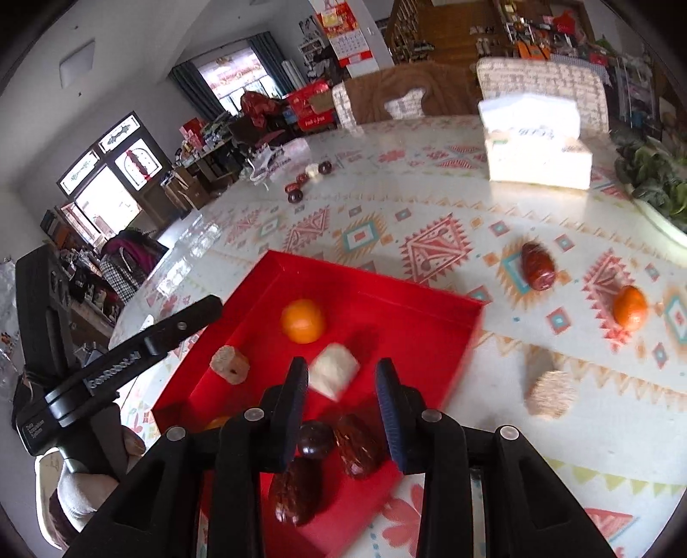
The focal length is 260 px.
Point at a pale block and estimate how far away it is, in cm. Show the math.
Pixel: (334, 372)
Endpoints: (317, 393), (347, 348)
Apparent span = √((347 − 317)² + (393 − 348)²) = 54 px
True span ≈ 3.9 cm
Distance from the camera = focal length × true span ÷ apparent span = 260 × 3.9 ÷ 54 = 18.8 cm
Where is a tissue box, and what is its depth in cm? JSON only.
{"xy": [537, 159], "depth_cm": 20.6}
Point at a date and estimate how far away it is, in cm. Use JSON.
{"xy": [537, 266], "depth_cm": 15.5}
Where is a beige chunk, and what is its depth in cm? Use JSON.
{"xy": [550, 393], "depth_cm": 11.2}
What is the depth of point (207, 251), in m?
0.477
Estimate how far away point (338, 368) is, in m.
0.178
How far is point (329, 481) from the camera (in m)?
0.148
